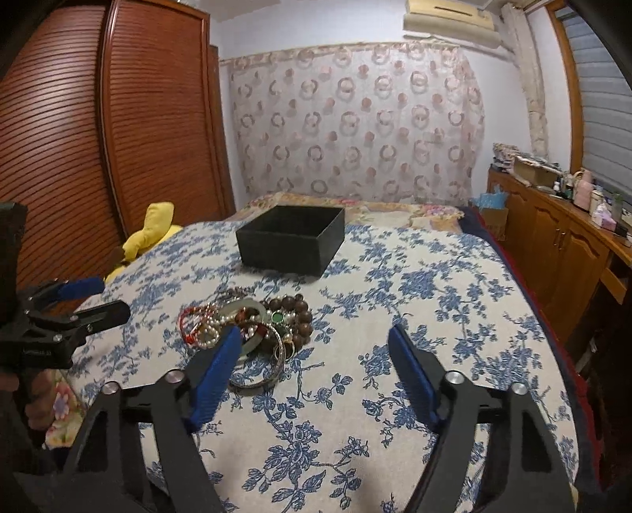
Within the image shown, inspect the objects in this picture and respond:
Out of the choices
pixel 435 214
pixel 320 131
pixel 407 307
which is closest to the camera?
pixel 407 307

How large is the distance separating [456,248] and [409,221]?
0.896 meters

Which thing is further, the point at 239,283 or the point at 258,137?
the point at 258,137

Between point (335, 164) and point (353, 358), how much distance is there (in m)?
2.127

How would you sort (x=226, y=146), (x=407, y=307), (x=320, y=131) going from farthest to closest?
1. (x=226, y=146)
2. (x=320, y=131)
3. (x=407, y=307)

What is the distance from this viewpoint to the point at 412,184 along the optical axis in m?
1.986

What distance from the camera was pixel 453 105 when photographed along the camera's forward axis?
1.482m

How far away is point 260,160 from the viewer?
7.218 feet

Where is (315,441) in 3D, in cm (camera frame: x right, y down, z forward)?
(0.0, 12.5, 14.0)

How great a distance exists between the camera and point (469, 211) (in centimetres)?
126.3

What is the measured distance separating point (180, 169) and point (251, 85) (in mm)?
1456

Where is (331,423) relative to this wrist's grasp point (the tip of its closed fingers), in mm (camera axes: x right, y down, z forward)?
(11, 80, 24)

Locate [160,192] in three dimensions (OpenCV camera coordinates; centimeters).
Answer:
(-71.7, -34.5, 93.3)

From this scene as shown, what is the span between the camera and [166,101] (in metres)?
0.811

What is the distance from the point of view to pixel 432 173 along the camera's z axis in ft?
6.128

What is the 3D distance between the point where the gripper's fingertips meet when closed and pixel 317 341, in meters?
0.105

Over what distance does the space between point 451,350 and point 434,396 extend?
167 mm

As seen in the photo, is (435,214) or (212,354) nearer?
(212,354)

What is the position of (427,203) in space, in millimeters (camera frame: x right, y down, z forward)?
(1047, -585, 2026)

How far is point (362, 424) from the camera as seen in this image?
15.0 centimetres

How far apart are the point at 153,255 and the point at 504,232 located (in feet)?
6.906

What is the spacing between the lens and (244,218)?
1318mm

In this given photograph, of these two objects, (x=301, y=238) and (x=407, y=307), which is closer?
(x=407, y=307)

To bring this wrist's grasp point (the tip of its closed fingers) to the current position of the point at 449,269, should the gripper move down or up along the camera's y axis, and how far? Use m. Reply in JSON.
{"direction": "up", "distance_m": 0.032}

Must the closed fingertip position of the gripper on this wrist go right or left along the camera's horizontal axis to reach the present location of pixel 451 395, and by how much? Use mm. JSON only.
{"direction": "right", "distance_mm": 43}

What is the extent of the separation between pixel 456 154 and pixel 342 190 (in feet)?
3.726

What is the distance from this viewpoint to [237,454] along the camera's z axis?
130 millimetres
